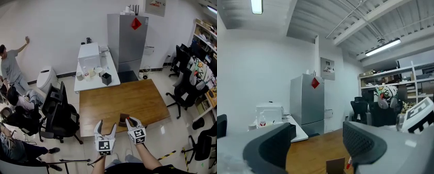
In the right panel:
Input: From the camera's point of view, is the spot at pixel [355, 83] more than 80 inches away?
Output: yes
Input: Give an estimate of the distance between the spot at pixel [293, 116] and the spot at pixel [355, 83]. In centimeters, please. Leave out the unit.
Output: 247.0
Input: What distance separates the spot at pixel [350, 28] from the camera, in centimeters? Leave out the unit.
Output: 163.2
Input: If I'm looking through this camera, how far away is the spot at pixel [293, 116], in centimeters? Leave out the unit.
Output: 130.9
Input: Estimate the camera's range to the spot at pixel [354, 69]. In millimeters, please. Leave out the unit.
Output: 3001
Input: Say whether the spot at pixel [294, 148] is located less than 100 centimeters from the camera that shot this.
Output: yes
